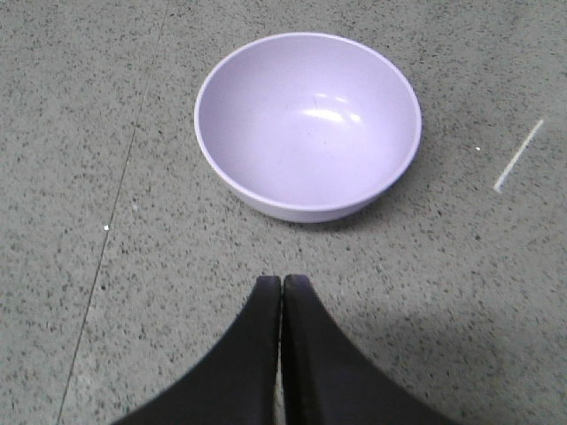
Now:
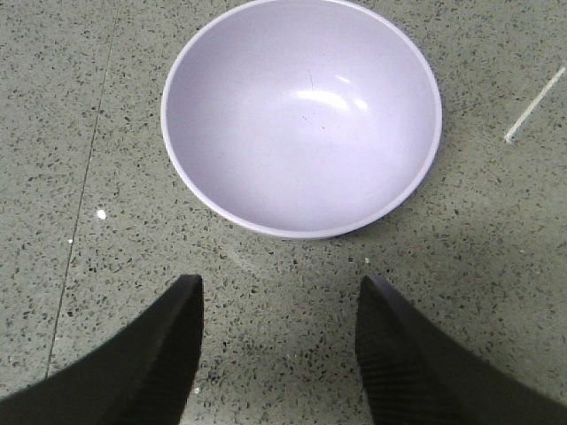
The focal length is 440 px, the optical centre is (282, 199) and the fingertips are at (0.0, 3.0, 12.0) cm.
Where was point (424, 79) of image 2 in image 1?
[408, 102]
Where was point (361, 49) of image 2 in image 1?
[358, 78]
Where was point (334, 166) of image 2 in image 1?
[333, 171]
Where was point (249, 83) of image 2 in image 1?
[263, 103]
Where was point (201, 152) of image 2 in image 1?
[224, 152]
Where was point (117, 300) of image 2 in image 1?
[145, 277]
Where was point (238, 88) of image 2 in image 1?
[255, 106]
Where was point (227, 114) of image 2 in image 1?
[245, 127]
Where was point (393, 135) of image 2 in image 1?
[382, 146]
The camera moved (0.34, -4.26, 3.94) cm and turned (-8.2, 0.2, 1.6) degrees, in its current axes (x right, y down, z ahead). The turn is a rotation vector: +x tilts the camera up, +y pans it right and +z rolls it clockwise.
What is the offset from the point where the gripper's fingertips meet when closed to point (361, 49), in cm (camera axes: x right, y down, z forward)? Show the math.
Same point in image 1: (358, 78)
Lens distortion: small
Corrected for the turn = (358, 78) rotated by (8.2, -0.2, -1.6) degrees = (356, 5)
Disparity in y = 5 − 49 = -44 px
Pixels from centre = 5 − 199 = -194 px
Depth = (focal length × move down − pixels from centre × move ahead) ÷ disparity = (440 × (-4.26) − (-194) × 3.94) ÷ (-44) = (-1874.4 − (-764.36)) ÷ (-44) = -1110.04 ÷ (-44) = 25.2 cm
Right of the camera = (x − centre x) × depth ÷ focal length = (361 − 282) × 25.2 ÷ 440 = 4.5 cm
Down from the camera = (y − centre y) × depth ÷ focal length = (49 − 199) × 25.2 ÷ 440 = -8.6 cm
From the fingertips = (right, down, depth) − fingertips = (4.5, -8.6, 25.2) − (0.0, 3.0, 12.0) = (4.5, -11.6, 13.2) cm
Between the fingers? no
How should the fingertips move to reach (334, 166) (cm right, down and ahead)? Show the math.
Same point in image 1: (333, 171)
Lens distortion: small
Corrected for the turn = (333, 171) rotated by (8.2, -0.2, -1.6) degrees = (331, 105)
Disparity in y = 105 − 166 = -61 px
Pixels from centre = 105 − 199 = -94 px
Depth = (focal length × move down − pixels from centre × move ahead) ÷ disparity = (440 × (-4.26) − (-94) × 3.94) ÷ (-61) = (-1874.4 − (-370.36)) ÷ (-61) = -1504.04 ÷ (-61) = 24.7 cm
Right of the camera = (x − centre x) × depth ÷ focal length = (334 − 282) × 24.7 ÷ 440 = 2.9 cm
Down from the camera = (y − centre y) × depth ÷ focal length = (166 − 199) × 24.7 ÷ 440 = -1.9 cm
From the fingertips = (right, down, depth) − fingertips = (2.9, -1.9, 24.7) − (0.0, 3.0, 12.0) = (2.9, -4.9, 12.7) cm
Between the fingers? no
